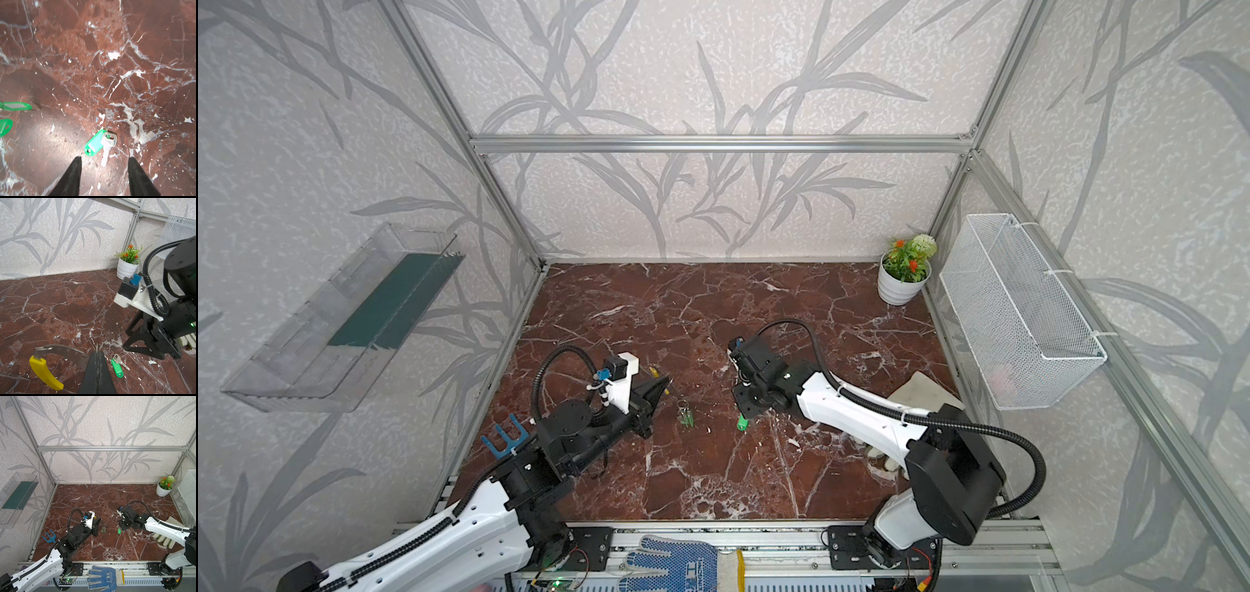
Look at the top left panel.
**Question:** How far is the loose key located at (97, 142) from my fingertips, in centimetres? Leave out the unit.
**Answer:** 9.0

